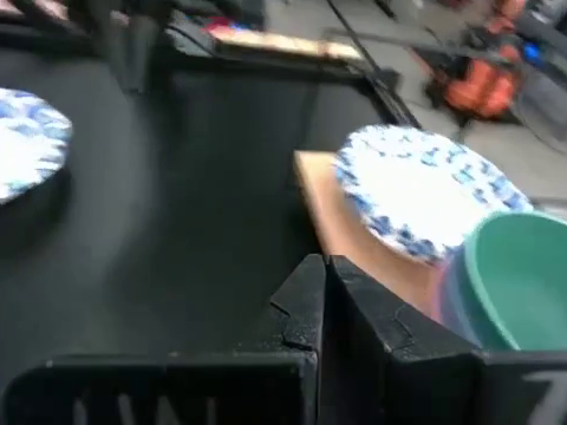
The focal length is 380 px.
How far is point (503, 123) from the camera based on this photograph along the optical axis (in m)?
2.924

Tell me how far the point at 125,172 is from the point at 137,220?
72 millimetres

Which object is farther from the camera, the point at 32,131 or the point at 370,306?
the point at 32,131

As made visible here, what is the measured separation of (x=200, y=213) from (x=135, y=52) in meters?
0.163

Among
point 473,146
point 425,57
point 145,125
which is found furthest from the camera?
point 425,57

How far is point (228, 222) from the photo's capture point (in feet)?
1.301

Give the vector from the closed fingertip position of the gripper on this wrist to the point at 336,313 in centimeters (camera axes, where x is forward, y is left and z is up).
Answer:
(-1.8, 0.2, -0.5)

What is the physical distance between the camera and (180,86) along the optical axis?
57.7 centimetres

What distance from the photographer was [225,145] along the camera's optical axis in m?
0.492

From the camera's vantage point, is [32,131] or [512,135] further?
[512,135]

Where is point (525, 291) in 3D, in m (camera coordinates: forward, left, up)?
(0.265, -0.171, -0.056)

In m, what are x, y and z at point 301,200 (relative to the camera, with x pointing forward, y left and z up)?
(0.444, -0.021, 0.014)

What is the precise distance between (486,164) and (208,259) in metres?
0.299

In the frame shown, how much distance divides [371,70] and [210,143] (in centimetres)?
40.0

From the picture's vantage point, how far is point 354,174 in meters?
0.332

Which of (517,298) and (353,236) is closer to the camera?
(517,298)

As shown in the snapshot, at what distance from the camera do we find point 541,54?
3279mm

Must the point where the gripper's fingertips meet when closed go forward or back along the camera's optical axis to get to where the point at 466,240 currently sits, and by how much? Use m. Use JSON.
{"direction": "forward", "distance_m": 0.106}

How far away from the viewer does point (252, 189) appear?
441 millimetres

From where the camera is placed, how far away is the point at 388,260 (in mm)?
339

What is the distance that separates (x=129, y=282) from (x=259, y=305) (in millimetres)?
110

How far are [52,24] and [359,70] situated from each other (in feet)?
1.673

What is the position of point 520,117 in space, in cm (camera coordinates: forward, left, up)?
(305.1, -192.7, 77.4)

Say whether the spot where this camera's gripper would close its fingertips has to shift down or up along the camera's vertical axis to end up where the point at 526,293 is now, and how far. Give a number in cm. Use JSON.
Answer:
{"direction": "down", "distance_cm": 3.9}

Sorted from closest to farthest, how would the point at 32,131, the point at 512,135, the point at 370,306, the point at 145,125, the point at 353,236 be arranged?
the point at 370,306
the point at 353,236
the point at 32,131
the point at 145,125
the point at 512,135

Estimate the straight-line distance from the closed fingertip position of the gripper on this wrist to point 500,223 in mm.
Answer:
180

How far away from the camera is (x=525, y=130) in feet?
9.518
